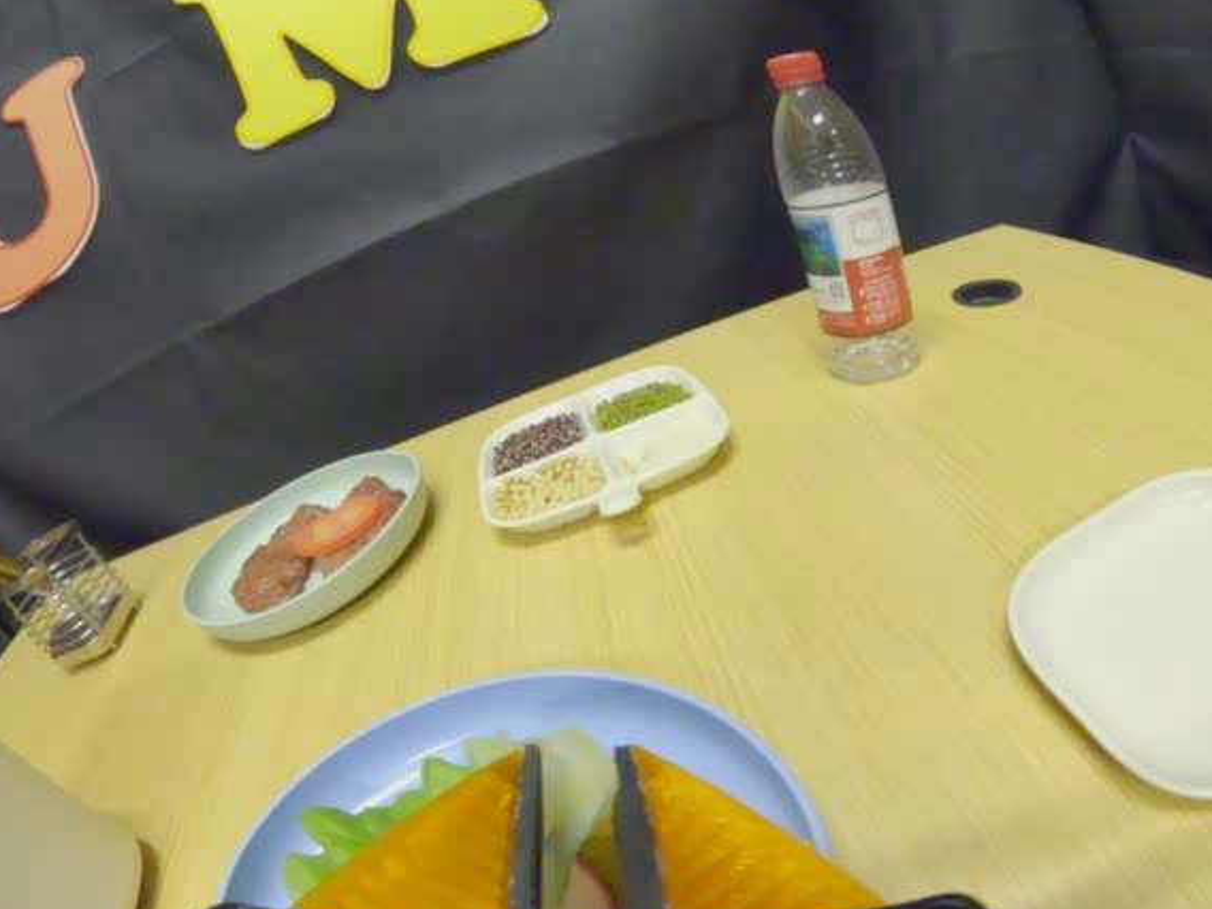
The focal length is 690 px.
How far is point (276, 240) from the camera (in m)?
0.64
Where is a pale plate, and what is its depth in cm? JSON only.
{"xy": [1149, 624], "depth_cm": 16.4}
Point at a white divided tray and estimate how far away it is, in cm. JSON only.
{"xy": [647, 453], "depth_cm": 41.4}
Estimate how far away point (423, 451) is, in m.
0.59
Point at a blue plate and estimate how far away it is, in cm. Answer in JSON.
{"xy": [534, 703], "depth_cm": 23.2}
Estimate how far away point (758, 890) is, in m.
0.09
